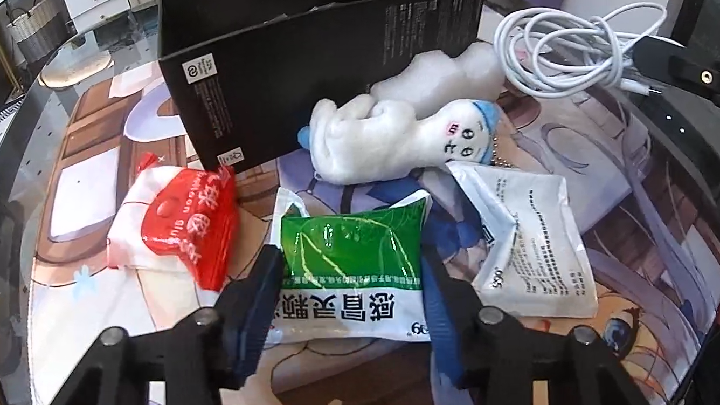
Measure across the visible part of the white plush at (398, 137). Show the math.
Physical size ≈ 3.5 cm
Edges: (394, 100), (403, 176)
Size in the image = sqrt((403 - 394)^2 + (176 - 100)^2) = 77 px
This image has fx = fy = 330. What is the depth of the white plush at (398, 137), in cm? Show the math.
Depth = focal length * physical size / size in the image = 330 * 3.5 / 77 = 15.0 cm
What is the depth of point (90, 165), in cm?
17.4
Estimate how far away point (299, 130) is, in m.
0.168
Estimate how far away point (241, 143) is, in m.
0.155
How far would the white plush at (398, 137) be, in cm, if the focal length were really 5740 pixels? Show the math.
Depth = focal length * physical size / size in the image = 5740 * 3.5 / 77 = 260.9 cm
